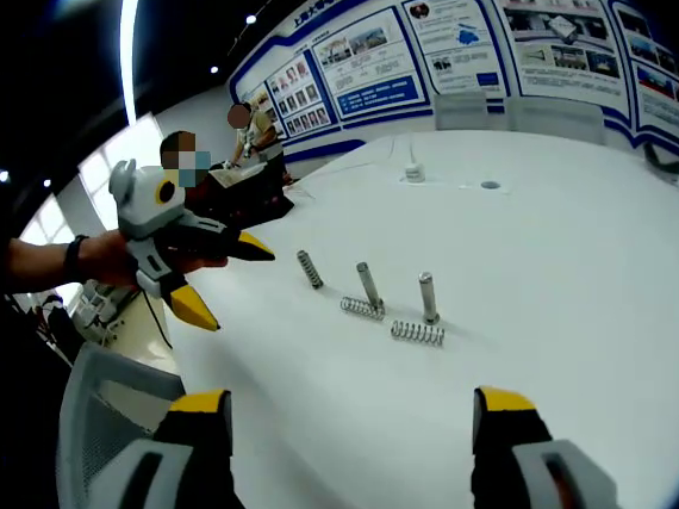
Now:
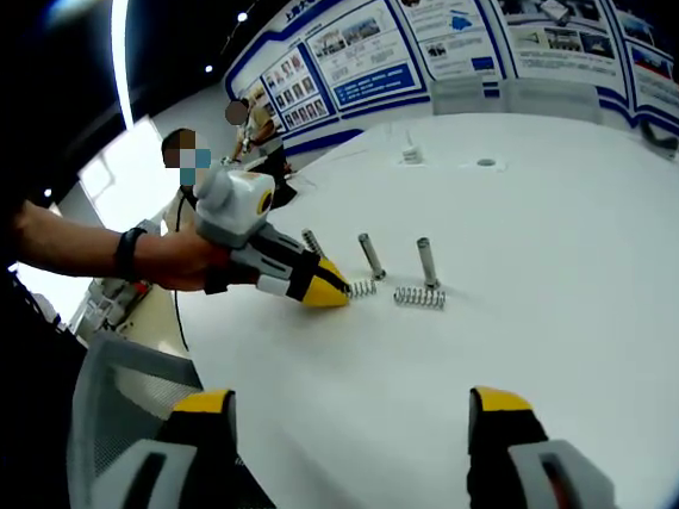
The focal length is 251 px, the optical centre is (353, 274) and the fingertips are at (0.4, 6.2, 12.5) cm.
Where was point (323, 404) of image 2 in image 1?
[321, 417]
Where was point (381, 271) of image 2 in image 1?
[379, 300]
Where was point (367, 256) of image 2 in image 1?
[365, 287]
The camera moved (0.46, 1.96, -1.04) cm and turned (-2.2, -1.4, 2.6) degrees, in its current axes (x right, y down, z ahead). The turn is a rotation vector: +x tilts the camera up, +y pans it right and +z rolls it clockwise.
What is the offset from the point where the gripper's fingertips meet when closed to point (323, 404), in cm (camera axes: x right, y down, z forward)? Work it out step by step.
Match in image 1: (321, 417)
Lens distortion: too large to triangulate
Depth by eye ≈ 19.8 cm
Right of the camera ≈ -2.6 cm
Down from the camera ≈ 11.4 cm
From the fingertips = (right, down, depth) - fingertips = (-2.6, 11.4, 19.8) - (0.4, 6.2, 12.5) = (-3.0, 5.2, 7.3) cm
Between the fingers? no
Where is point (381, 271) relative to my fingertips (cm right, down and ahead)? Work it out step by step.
Match in image 1: (379, 300)
Lens distortion: small
With the camera's turn undone = (379, 300) rotated by (2.2, 1.4, -2.6) degrees = (386, 289)
Parallax in y = 289 - 271 = 18 px
Pixels from centre = 289 - 274 = 15 px
Depth = (focal length × move down - pixels from centre × move ahead) / parallax = (251 × 1.96 - 15 × (-1.04)) / 18 = (491.96 - (-15.6)) / 18 = 507.56 / 18 = 28.2 cm
Right of the camera = (x - centre x) × depth / focal length = (381 - 353) × 28.2 / 251 = 3.1 cm
Down from the camera = (y - centre y) × depth / focal length = (271 - 274) × 28.2 / 251 = -0.3 cm
From the fingertips = (right, down, depth) - fingertips = (3.1, -0.3, 28.2) - (0.4, 6.2, 12.5) = (2.7, -6.5, 15.7) cm
Between the fingers? no
